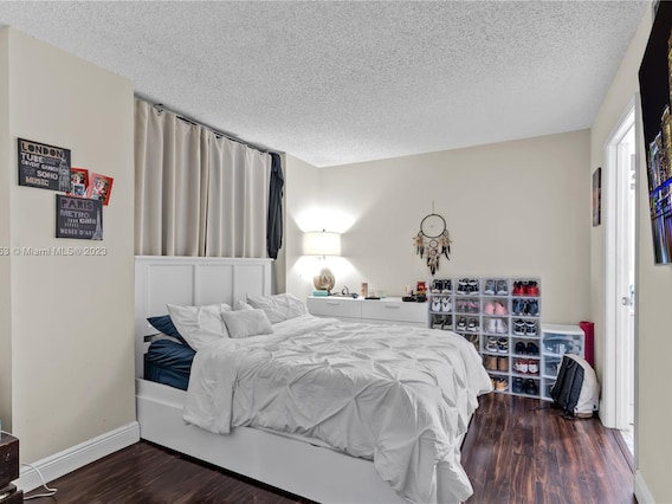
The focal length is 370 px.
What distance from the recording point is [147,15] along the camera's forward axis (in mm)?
1993

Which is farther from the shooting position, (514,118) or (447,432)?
(514,118)

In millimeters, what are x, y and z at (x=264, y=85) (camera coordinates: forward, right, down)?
(2789, -541, -1253)

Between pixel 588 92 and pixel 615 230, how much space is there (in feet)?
3.59

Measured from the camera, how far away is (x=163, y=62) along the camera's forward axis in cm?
246

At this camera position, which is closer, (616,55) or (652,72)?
(652,72)

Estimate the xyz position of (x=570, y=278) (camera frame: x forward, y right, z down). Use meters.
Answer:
(3.83, 2.41, 0.27)

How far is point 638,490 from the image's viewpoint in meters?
2.02

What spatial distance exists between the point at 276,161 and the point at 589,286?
144 inches

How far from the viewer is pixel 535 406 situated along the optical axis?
3.39m

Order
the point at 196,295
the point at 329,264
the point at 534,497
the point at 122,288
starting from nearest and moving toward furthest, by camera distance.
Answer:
the point at 534,497, the point at 122,288, the point at 196,295, the point at 329,264

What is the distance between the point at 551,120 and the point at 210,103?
3.11 meters

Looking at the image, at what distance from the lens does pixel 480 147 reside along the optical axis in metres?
4.27

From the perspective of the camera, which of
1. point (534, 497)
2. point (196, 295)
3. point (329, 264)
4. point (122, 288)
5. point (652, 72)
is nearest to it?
point (652, 72)

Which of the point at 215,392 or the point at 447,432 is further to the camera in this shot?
the point at 215,392

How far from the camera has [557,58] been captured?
7.93 feet

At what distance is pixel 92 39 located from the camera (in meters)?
2.21

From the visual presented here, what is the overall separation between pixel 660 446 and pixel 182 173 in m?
3.72

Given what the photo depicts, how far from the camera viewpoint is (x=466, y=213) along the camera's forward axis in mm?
4343

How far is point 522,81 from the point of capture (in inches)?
107

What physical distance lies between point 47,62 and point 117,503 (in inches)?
103

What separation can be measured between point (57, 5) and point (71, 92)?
1.92ft

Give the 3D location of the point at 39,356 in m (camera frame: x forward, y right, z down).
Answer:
(2.20, -1.77, 0.63)
